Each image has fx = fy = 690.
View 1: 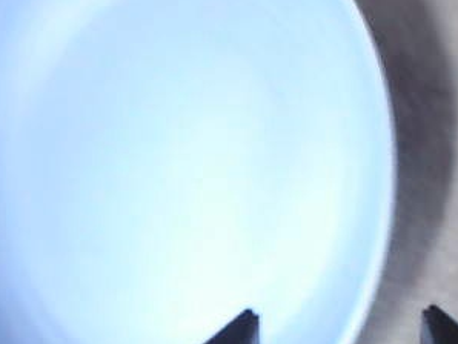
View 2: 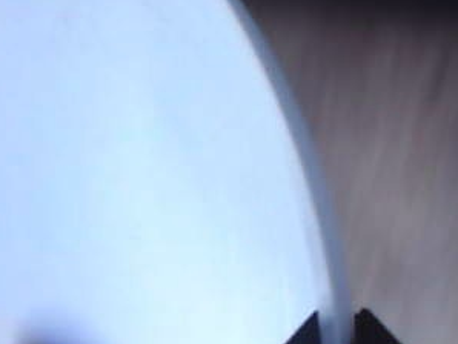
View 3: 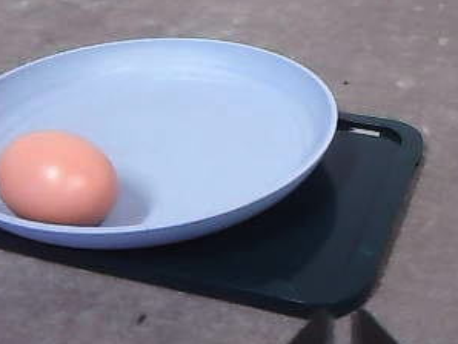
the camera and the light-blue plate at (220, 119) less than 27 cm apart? No
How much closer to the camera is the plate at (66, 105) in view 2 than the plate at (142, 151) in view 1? 9.5 cm
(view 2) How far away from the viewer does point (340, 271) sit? 10.0 cm
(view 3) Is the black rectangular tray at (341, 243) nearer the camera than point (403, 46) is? Yes
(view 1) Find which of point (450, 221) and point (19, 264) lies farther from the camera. Point (19, 264)
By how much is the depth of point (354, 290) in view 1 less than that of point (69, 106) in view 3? 21.9 cm
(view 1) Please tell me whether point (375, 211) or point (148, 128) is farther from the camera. Point (148, 128)
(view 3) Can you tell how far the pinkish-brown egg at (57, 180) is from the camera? 31.1 cm
